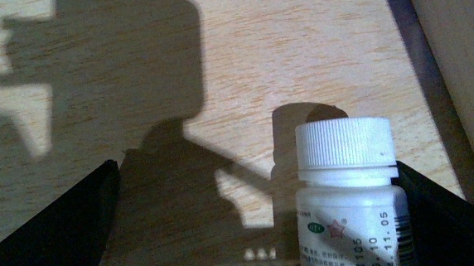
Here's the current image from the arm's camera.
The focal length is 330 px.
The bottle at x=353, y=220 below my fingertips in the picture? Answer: yes
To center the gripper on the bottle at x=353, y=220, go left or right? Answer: right
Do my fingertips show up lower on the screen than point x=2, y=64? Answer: yes
